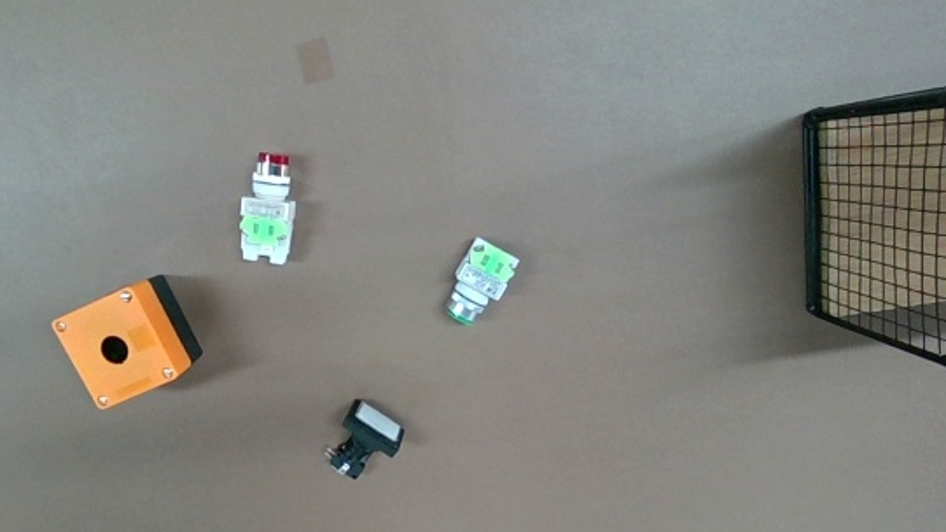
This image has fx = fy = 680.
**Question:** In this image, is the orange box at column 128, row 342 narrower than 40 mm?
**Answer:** no

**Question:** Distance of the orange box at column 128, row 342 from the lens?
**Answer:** 505 mm

